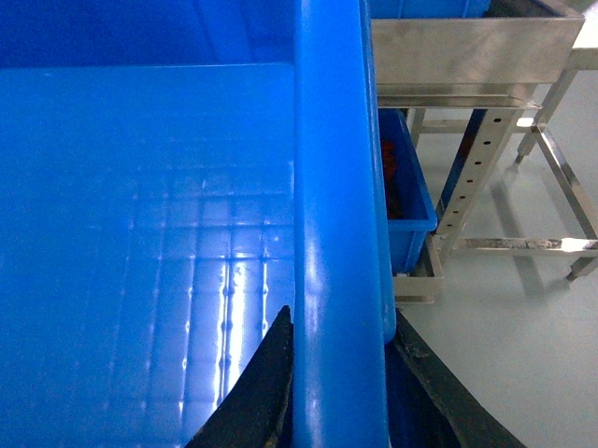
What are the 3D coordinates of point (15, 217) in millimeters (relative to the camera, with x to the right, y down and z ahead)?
(-190, -9, 244)

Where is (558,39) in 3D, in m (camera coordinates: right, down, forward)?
(0.279, -0.212, 0.411)

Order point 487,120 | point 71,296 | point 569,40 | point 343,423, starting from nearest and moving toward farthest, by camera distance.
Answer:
point 343,423 → point 71,296 → point 569,40 → point 487,120

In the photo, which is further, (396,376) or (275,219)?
(275,219)

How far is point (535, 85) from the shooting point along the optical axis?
466 mm

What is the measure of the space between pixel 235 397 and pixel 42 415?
202mm

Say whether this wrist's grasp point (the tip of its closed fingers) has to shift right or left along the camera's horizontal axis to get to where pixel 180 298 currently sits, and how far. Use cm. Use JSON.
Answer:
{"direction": "left", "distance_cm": 8.3}

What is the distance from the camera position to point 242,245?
23.3 centimetres

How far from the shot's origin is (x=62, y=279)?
22.9cm

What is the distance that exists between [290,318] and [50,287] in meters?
0.214

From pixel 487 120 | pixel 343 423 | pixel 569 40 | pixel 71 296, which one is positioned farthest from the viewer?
pixel 487 120

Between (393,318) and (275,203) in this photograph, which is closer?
(393,318)

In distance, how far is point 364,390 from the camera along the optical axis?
6.7 cm

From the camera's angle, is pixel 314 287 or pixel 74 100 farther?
pixel 74 100

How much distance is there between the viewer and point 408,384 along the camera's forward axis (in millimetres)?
71

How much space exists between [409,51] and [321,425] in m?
0.454

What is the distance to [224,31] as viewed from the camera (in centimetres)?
26.5

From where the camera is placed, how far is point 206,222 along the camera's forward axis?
9.41 inches

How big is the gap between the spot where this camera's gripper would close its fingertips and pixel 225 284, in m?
0.136

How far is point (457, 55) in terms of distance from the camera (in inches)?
17.04

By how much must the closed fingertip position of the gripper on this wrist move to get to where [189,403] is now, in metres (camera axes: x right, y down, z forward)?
(-0.072, 0.070, 0.099)

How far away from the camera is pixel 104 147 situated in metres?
0.258

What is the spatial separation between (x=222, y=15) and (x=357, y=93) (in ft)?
0.718

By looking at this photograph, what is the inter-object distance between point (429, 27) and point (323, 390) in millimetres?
444

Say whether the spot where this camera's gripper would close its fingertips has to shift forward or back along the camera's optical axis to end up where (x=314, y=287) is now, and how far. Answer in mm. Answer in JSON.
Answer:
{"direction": "back", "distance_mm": 29}

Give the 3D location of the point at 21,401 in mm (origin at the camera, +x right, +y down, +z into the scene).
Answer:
(-156, 94, 204)

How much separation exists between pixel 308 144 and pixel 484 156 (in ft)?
2.359
